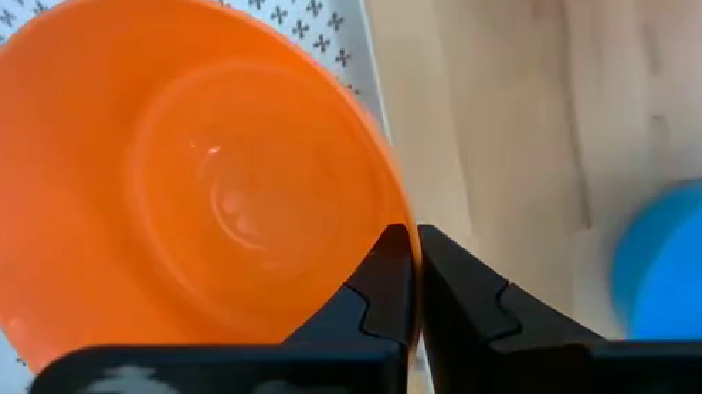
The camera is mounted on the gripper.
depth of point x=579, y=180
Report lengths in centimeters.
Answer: About 21.1 cm
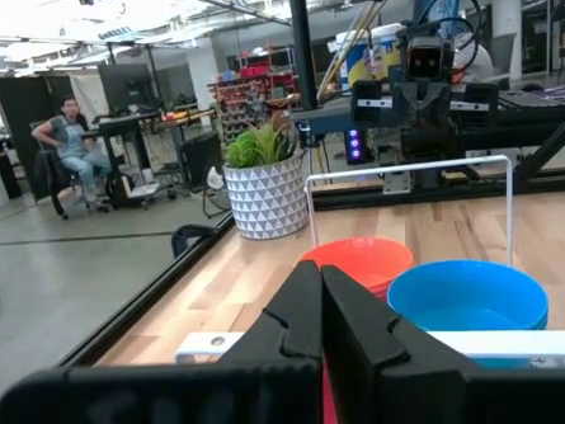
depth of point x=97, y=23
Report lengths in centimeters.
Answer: About 434.7 cm
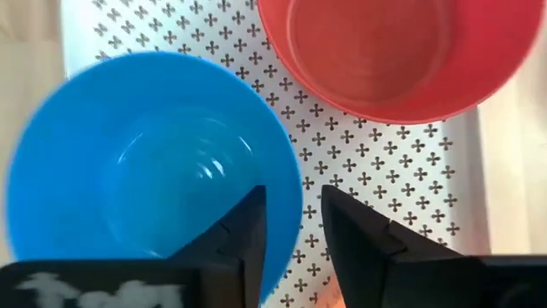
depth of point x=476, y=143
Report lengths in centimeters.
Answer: About 15.9 cm
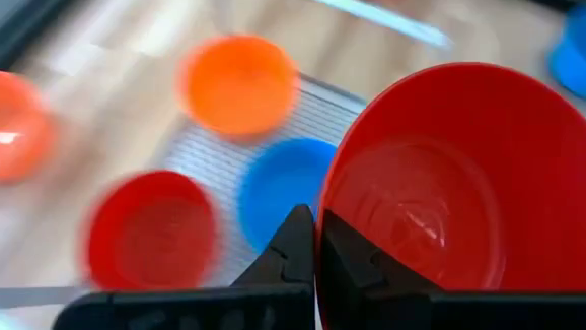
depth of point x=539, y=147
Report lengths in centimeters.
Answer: About 13.4 cm
